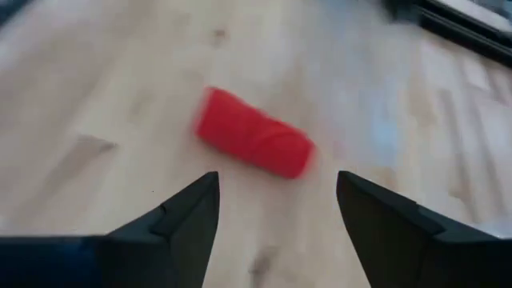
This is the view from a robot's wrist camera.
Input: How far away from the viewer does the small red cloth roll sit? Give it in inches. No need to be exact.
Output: 9 inches
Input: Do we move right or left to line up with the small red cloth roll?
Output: Left
